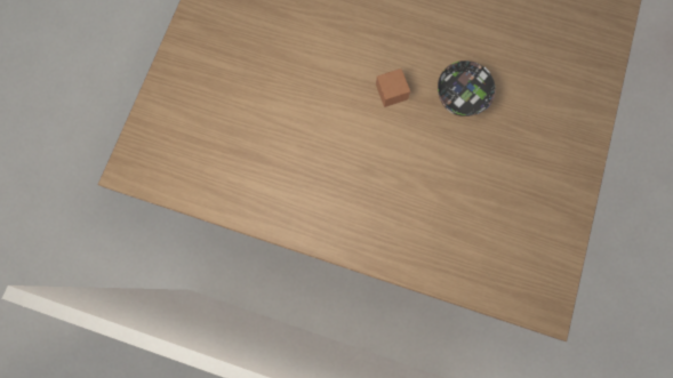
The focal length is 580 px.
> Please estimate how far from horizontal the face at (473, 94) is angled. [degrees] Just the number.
0
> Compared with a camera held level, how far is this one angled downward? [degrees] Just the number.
80
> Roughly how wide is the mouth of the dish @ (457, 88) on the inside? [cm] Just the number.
10.1
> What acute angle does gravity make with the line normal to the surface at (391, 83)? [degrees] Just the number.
0
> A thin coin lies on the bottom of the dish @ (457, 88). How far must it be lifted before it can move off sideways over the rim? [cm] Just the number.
3.2
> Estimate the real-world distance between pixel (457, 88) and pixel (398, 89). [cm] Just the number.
12.2
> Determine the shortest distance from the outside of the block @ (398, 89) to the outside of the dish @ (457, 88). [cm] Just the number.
5.0
